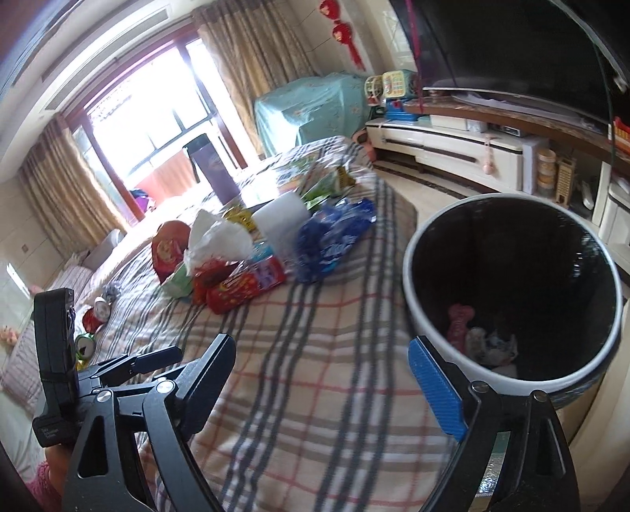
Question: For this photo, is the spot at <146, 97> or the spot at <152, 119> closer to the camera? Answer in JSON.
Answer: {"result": "spot at <146, 97>"}

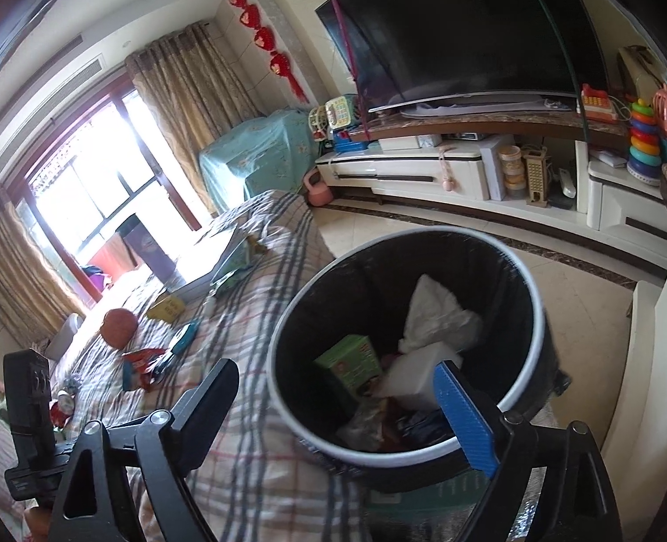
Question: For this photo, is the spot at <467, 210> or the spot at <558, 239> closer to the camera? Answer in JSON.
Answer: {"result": "spot at <558, 239>"}

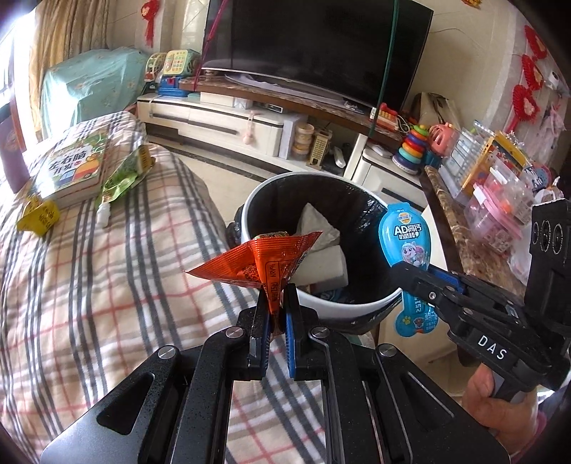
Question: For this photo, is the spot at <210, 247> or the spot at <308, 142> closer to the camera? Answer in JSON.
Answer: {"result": "spot at <210, 247>"}

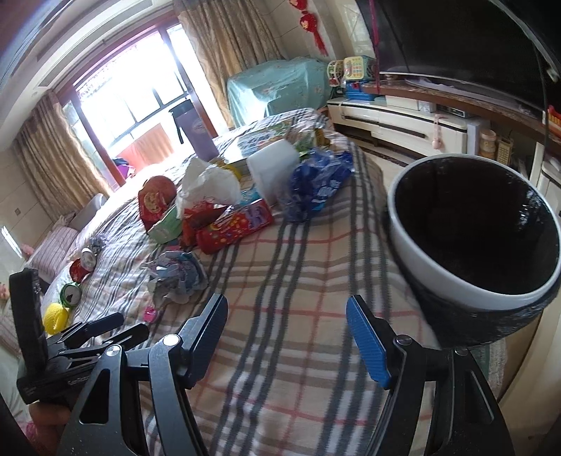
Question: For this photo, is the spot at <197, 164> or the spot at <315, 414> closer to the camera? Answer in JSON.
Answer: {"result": "spot at <315, 414>"}

